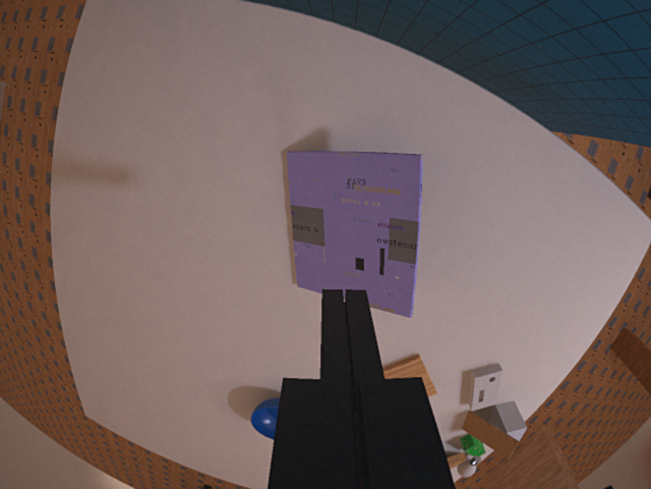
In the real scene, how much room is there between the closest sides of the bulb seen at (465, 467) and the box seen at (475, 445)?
1.7 cm

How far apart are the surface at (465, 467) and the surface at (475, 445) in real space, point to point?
8.7 cm

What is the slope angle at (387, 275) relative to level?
29 degrees

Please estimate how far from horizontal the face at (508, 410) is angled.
90 degrees

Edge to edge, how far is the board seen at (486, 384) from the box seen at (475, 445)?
9.1 cm

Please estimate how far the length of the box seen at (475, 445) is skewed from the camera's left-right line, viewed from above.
44 degrees

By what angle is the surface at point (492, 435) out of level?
52 degrees

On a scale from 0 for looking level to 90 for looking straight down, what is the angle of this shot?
68 degrees

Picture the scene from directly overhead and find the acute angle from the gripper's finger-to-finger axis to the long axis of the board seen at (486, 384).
75 degrees

